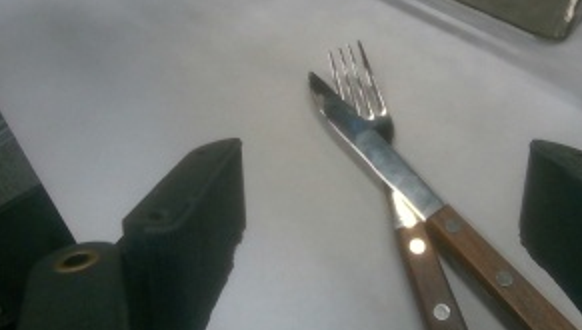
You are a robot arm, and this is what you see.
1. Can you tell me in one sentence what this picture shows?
A pair of dark gripper fingers is positioned over a pale surface where a knife lies across a fork, both with brown wooden handles.
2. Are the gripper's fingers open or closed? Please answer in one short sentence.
The gripper's fingers are open.
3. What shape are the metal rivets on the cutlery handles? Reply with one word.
Round
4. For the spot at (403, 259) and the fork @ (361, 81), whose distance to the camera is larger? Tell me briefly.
The fork @ (361, 81), it's more distant.
